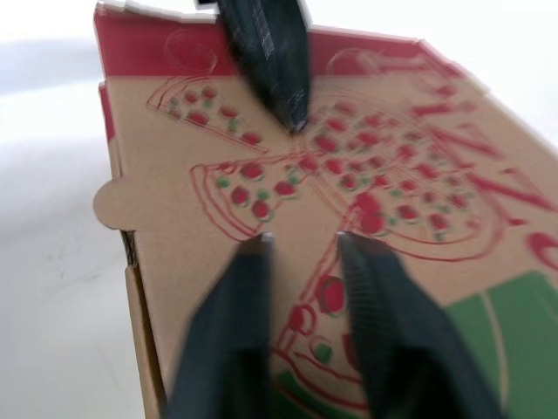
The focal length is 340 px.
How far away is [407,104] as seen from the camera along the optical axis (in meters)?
0.176

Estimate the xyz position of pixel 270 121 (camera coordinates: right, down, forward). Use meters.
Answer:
(-0.004, -0.034, 0.134)

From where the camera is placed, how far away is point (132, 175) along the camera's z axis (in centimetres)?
10.9

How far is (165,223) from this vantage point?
0.101 m

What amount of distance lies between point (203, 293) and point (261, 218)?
3.1 cm

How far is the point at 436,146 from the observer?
0.160 metres

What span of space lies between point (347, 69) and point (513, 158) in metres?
0.096

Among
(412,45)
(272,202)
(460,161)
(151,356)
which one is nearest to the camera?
(151,356)

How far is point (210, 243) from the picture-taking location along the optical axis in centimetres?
10.0

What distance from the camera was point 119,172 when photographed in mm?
110

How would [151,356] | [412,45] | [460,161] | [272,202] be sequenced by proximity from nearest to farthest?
[151,356], [272,202], [460,161], [412,45]

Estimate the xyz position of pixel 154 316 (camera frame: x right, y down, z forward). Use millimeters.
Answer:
(-31, 26, 84)

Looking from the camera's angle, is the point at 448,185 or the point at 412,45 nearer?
the point at 448,185

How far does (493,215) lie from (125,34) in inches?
6.48

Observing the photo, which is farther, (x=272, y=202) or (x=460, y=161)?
(x=460, y=161)

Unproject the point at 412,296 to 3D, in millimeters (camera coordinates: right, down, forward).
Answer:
(27, 18, 71)

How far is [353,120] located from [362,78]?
0.136 feet

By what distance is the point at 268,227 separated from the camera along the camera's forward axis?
0.355ft

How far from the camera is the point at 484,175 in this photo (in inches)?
6.17

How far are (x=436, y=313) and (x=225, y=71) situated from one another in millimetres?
121

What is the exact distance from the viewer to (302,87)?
13.9 cm

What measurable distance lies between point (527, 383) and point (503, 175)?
10.0 centimetres

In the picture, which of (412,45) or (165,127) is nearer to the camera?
(165,127)
